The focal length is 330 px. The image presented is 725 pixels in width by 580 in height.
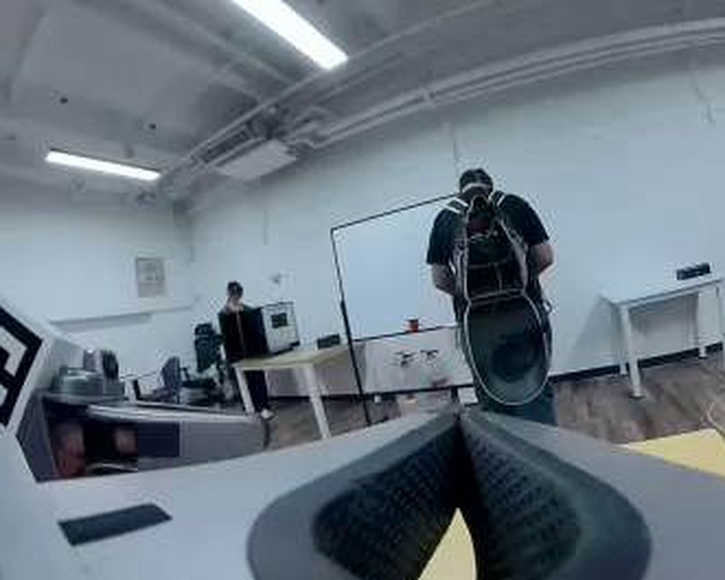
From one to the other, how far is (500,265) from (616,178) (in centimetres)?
214.0

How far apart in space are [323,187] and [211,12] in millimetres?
2128

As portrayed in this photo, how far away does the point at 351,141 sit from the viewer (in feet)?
11.986

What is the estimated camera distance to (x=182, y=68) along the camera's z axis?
2.719 metres

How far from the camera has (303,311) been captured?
4.066 metres

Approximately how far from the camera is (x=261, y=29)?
2452mm

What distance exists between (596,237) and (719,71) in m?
2.268

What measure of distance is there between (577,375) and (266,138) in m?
3.949

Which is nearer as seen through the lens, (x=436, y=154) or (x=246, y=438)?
(x=246, y=438)

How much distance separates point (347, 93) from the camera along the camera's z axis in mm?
3307

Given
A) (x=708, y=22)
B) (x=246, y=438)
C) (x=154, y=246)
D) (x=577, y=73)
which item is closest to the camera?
(x=246, y=438)

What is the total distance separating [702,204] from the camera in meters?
1.881

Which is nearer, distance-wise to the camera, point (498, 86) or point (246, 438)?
point (246, 438)

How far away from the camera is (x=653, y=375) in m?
2.082

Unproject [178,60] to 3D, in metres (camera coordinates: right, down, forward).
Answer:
(-1.676, -1.840, 2.415)

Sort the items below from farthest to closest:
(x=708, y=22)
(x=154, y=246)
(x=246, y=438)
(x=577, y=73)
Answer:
(x=154, y=246), (x=577, y=73), (x=708, y=22), (x=246, y=438)

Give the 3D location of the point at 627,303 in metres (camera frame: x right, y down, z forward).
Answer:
(1.854, 0.146, 1.882)

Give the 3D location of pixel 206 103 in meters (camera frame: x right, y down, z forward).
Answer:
(-1.782, -1.923, 3.305)

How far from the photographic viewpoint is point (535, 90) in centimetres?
262.1

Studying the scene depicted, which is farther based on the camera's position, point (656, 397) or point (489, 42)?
point (489, 42)

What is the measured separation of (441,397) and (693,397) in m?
2.171

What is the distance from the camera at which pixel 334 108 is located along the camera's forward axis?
3482 mm

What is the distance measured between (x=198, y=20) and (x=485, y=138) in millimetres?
2769
